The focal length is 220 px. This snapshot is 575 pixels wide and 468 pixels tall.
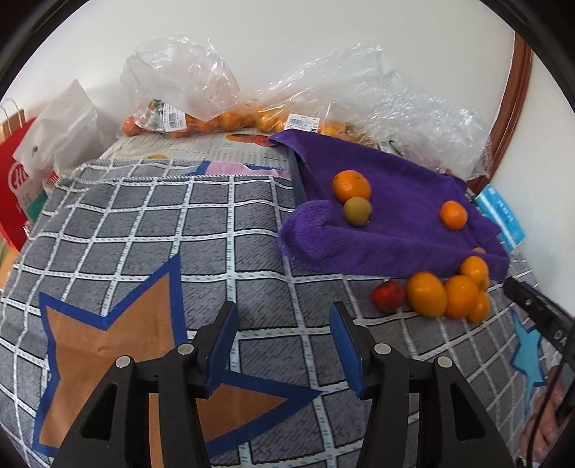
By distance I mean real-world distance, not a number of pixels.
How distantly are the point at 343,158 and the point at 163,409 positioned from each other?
32.2 cm

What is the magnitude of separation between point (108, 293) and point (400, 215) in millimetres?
295

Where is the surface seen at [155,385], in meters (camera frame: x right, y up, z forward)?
(-0.046, -0.049, 0.058)

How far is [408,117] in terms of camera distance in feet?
0.995

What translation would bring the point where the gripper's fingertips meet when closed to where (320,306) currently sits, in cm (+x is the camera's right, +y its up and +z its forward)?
(2.5, -0.2, 1.2)

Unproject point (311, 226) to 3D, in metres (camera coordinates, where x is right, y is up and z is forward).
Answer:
(0.017, 0.015, 0.139)

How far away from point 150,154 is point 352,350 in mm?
297

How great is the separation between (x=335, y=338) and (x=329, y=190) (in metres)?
0.176

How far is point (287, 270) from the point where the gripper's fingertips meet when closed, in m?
0.035

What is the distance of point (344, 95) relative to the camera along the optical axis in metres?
0.321

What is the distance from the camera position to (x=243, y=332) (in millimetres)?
118

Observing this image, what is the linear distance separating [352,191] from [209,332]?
0.178m

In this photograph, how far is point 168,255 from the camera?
0.143 meters

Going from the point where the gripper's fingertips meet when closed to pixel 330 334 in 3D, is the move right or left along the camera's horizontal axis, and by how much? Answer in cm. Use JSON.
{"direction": "right", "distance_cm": 2.9}

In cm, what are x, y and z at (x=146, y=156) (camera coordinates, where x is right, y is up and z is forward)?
(-17.5, 12.0, 22.4)

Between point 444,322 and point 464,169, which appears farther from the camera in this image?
point 464,169

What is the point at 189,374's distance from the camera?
62 millimetres

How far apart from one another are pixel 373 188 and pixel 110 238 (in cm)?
30.0

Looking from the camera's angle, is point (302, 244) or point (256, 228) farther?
point (256, 228)

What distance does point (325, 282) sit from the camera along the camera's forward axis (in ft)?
0.508

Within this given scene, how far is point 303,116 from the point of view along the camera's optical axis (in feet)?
1.067

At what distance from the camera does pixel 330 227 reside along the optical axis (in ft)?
0.453

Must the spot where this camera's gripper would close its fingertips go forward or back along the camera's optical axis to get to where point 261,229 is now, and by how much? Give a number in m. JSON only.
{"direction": "forward", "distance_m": 0.039}

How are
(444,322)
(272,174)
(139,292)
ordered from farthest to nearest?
(272,174), (444,322), (139,292)

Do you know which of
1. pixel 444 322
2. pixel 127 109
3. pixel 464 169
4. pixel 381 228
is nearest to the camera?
pixel 444 322

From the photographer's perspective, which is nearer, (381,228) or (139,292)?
(139,292)

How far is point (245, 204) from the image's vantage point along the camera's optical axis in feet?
0.621
